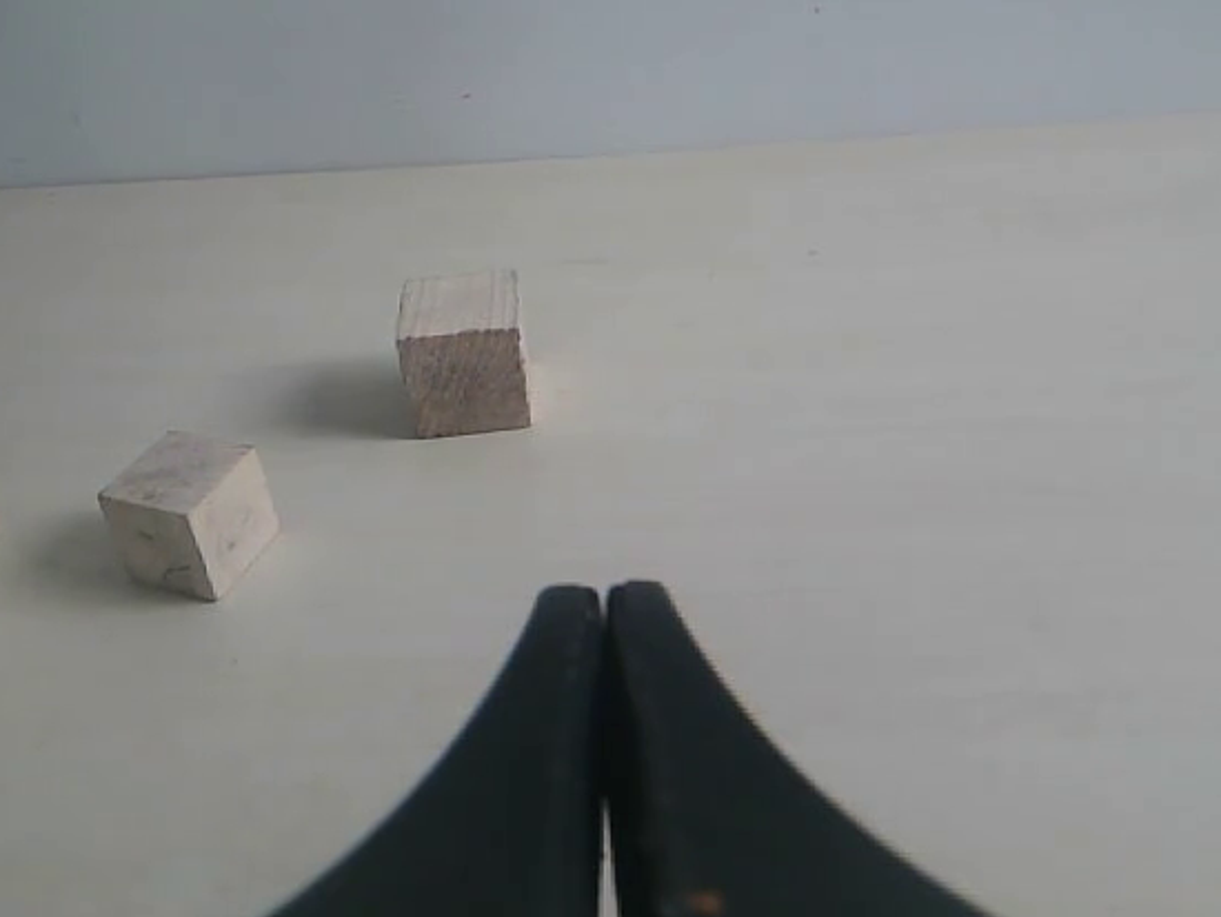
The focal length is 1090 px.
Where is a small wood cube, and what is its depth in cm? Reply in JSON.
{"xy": [189, 514], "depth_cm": 36.3}
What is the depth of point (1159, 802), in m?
0.29
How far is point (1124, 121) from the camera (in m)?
0.67
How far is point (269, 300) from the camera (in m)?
0.57
